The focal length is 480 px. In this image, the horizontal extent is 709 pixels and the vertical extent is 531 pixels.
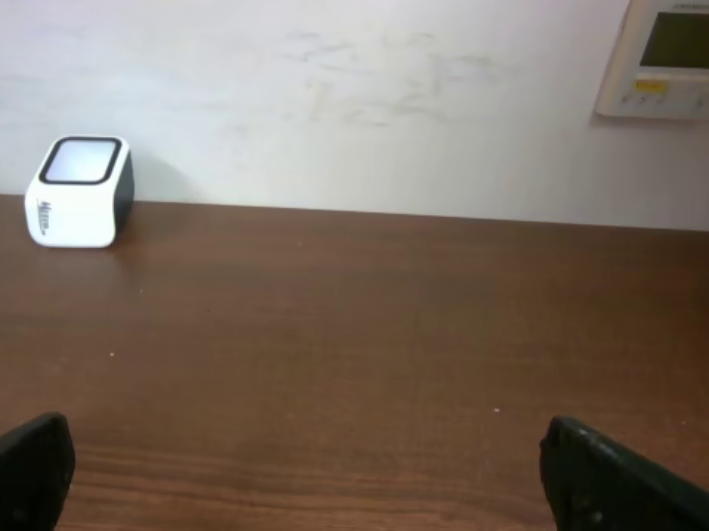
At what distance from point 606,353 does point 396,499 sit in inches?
9.61

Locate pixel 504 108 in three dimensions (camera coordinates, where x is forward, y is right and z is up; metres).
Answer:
(0.580, 0.174, 0.184)

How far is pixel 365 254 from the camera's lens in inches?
21.04

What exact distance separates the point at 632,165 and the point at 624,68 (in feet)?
0.426

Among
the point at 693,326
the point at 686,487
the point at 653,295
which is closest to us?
the point at 686,487

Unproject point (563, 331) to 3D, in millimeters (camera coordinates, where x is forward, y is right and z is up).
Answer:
(444, 183, -58)

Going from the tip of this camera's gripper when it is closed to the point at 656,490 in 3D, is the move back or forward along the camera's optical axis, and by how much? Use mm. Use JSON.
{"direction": "back", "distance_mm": 24}

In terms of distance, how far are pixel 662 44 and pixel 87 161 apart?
63.0 centimetres

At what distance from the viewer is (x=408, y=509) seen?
27.1cm

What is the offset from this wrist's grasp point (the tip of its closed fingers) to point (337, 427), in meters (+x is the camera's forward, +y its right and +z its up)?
(0.222, -0.002, -0.072)

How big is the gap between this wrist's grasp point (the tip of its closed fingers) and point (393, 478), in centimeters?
21.6

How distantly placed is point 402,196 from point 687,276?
1.074 feet

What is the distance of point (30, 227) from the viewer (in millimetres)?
465

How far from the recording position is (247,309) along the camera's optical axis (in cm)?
42.0

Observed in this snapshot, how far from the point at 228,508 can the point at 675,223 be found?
67.5 centimetres

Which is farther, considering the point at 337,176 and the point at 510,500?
the point at 337,176

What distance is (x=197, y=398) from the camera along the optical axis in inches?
12.63

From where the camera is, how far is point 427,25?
1.730 ft

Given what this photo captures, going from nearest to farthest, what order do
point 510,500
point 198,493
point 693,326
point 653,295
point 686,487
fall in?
point 686,487 < point 198,493 < point 510,500 < point 693,326 < point 653,295

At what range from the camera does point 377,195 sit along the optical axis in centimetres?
62.7

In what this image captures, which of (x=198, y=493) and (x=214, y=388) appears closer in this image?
(x=198, y=493)

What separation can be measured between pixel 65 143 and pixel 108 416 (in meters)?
0.359

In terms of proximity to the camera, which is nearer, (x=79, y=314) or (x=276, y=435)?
(x=276, y=435)

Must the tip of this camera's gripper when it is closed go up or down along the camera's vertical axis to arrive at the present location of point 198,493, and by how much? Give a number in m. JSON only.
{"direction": "down", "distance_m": 0.094}

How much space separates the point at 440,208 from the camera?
64.2 centimetres

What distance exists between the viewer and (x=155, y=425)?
29.8cm

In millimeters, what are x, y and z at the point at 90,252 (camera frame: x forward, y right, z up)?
(478, -278, 13)
